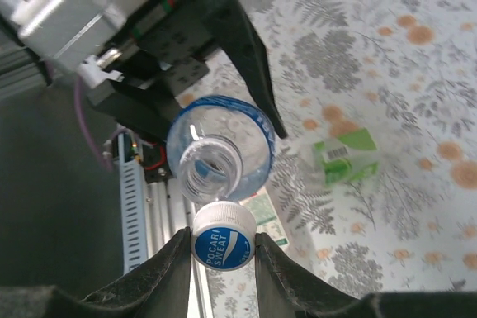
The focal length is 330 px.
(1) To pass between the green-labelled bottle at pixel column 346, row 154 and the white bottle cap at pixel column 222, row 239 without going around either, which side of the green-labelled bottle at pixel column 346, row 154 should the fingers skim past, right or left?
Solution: left
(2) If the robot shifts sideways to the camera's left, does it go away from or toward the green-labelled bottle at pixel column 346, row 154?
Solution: away from
